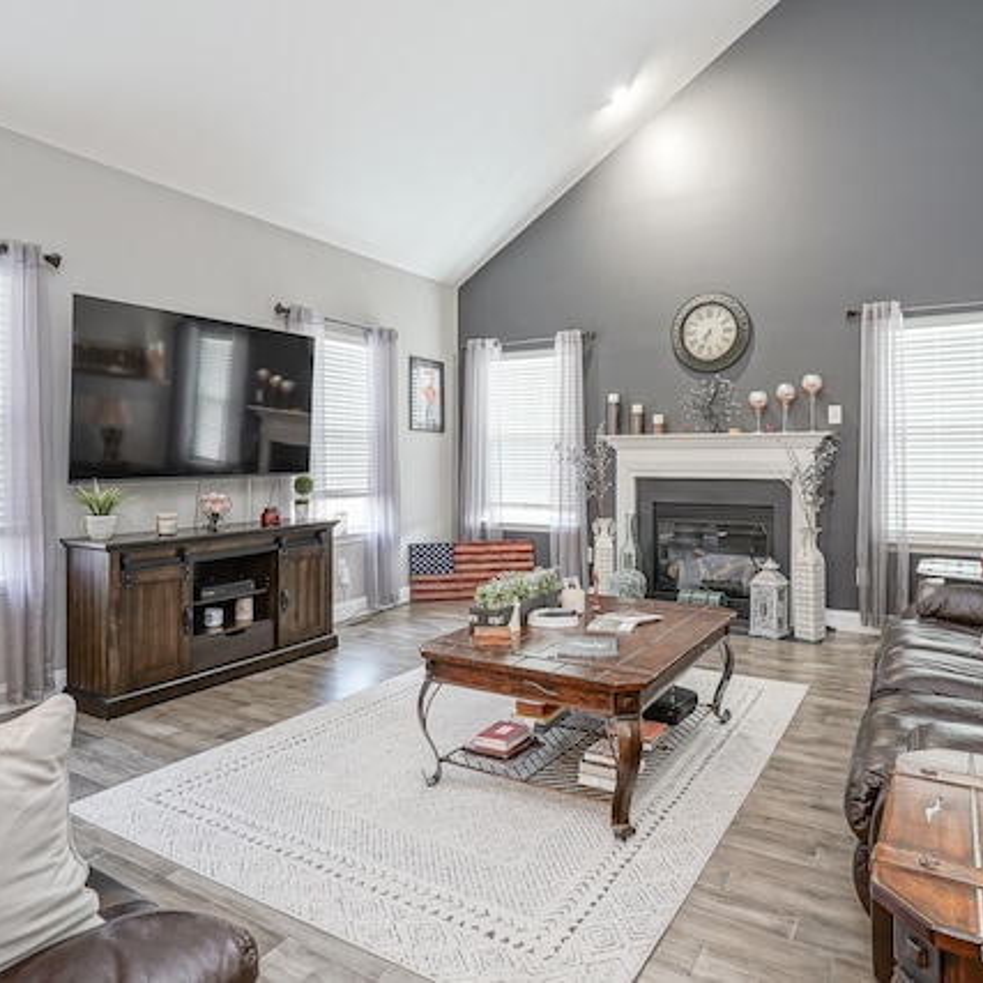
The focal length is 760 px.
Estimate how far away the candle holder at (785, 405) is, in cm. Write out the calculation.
Endpoints: (783, 382), (788, 432)
Real span ≈ 35.8 cm
Apparent span = √((788 − 783)² + (432 − 382)²) = 50 px
Depth = focal length × real span / apparent span = 760 × 35.8 / 50 = 544.2 cm
